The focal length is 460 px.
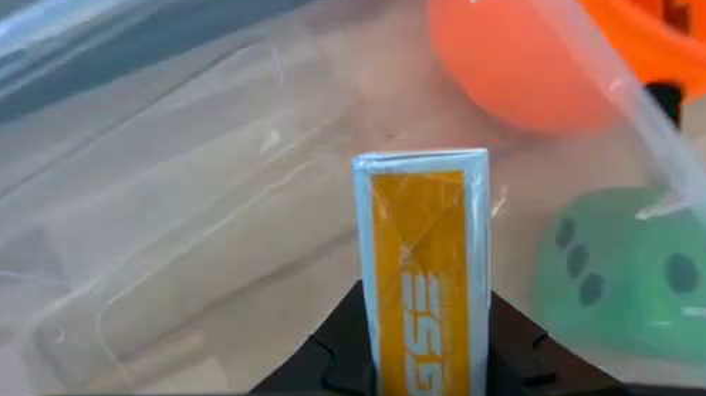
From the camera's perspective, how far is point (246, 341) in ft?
0.807

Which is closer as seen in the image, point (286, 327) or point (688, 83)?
point (688, 83)

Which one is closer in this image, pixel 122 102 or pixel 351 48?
pixel 122 102

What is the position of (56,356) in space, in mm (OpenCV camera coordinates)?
(-151, 81, 234)

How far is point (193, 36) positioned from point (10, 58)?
9.7cm

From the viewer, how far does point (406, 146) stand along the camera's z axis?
0.909 ft

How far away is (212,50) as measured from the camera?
273mm

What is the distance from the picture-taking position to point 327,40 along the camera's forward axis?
28.3cm

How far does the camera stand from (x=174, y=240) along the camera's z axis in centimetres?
25.2

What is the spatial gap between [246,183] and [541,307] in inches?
7.36

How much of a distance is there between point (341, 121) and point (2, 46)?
0.622 ft

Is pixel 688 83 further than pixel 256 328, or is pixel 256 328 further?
pixel 256 328

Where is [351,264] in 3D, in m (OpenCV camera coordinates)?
(-0.001, 0.038, 0.261)

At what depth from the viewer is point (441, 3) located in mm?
247

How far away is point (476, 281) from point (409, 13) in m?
0.259

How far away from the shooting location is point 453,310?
0.068 meters

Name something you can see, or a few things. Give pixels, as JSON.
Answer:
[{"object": "clear plastic box", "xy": [164, 242]}]

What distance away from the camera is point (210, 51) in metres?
0.272
